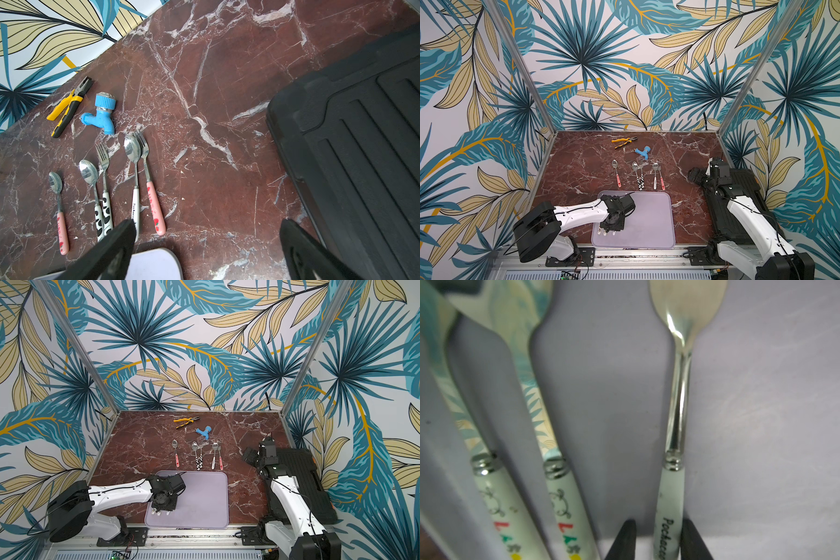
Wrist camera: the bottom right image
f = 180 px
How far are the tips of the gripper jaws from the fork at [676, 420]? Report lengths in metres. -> 0.058 meters.
